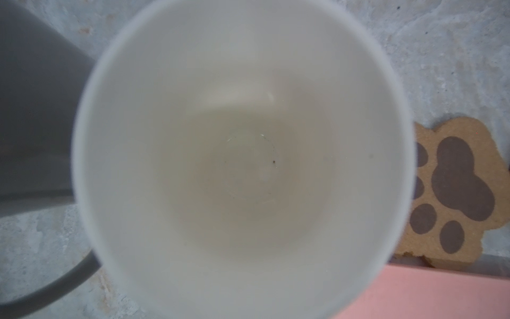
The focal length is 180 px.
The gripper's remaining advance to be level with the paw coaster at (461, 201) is 5.2 centimeters.
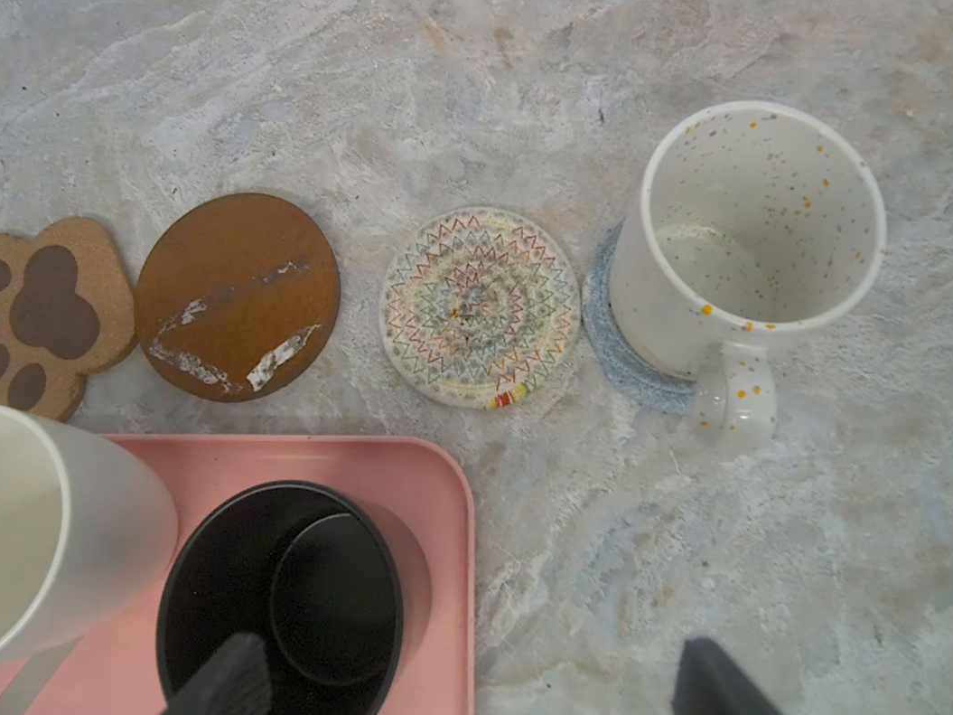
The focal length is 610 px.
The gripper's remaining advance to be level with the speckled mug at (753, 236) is 23.5 centimeters.
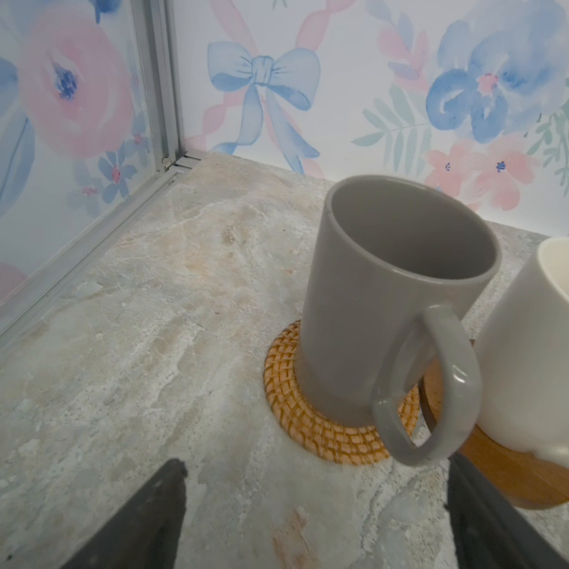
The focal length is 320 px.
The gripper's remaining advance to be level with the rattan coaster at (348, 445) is 6.3 centimeters.
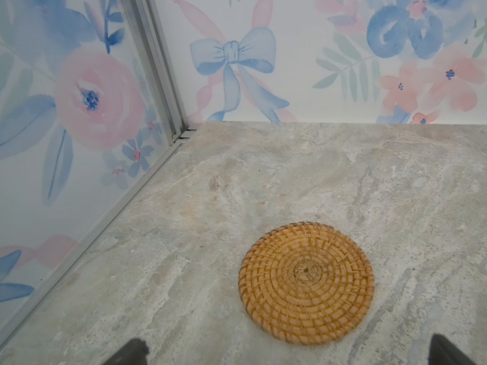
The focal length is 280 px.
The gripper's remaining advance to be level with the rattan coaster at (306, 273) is 10.5 centimeters.
